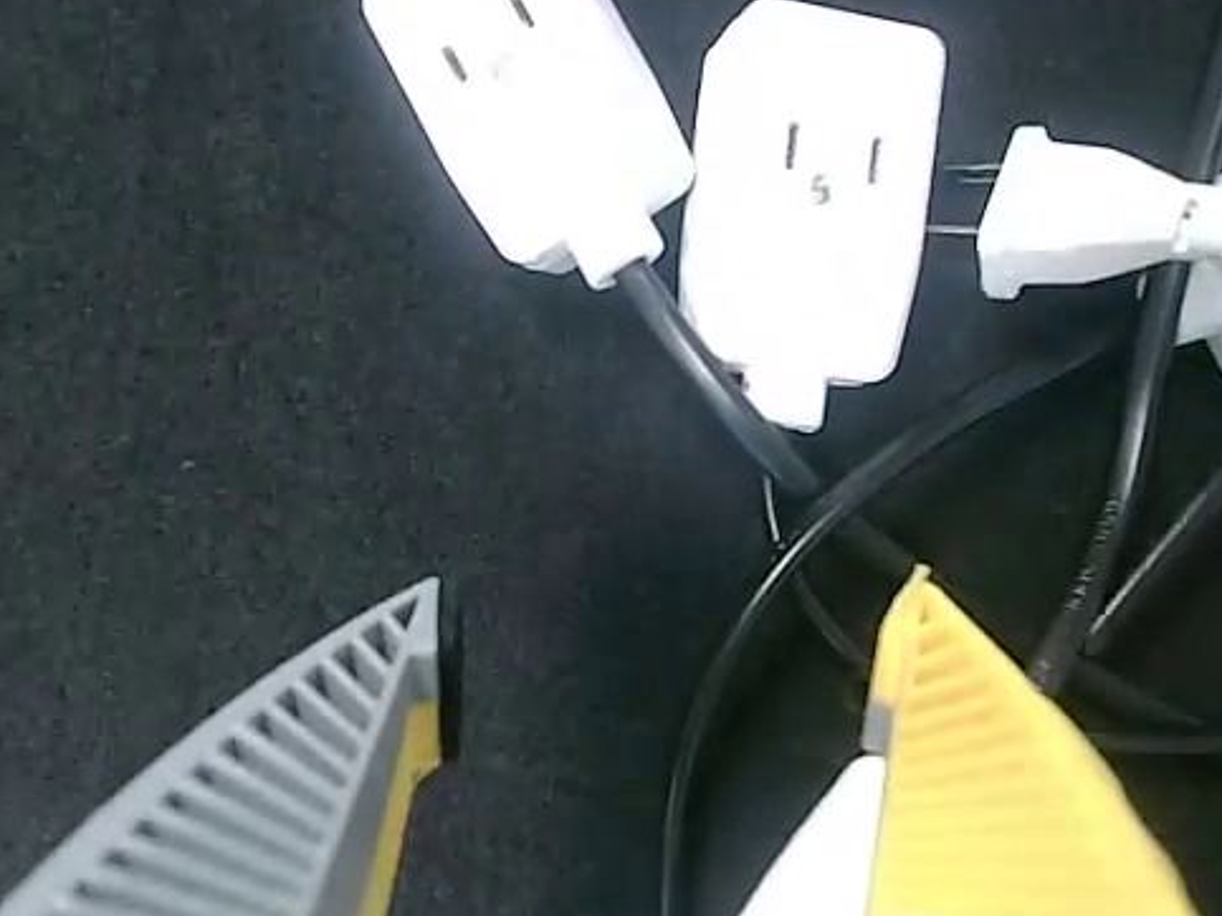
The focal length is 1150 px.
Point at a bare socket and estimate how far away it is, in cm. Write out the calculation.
Pixel: (519, 72)
Opposite edges: (435, 149), (628, 33)
Size in the image = sqrt((628 - 435)^2 + (149 - 33)^2) = 225 px
Actual size: about 3.1 cm
Depth = focal length * actual size / size in the image = 1150 * 3.1 / 225 = 15.8 cm
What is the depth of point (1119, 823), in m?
0.094
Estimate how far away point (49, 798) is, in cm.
16.1
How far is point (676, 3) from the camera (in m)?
0.180
